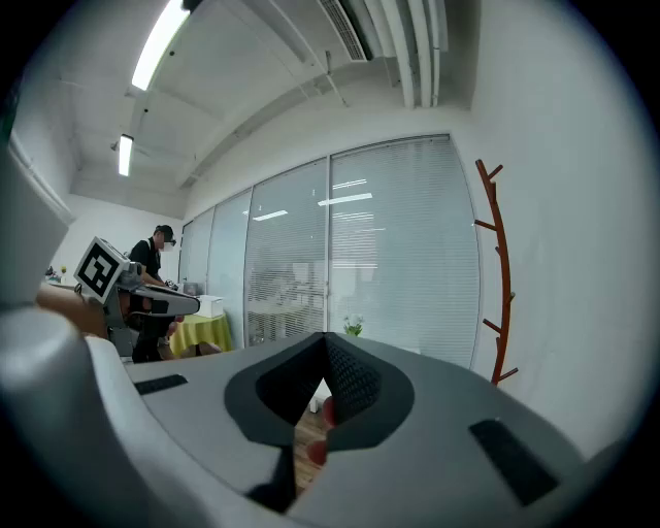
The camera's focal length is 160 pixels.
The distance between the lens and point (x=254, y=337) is 1.58 m.
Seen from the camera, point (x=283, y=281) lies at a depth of 1.44 m.
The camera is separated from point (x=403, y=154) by 1.07 m.
